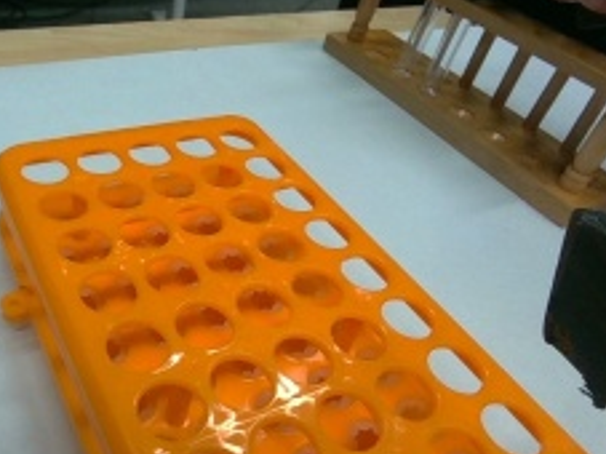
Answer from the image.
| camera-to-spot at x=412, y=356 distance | 19.3 centimetres. |
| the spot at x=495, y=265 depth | 32.6 centimetres. |
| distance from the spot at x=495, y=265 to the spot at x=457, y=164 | 9.6 centimetres. |
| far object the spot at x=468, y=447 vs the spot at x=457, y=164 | The spot at x=457, y=164. |
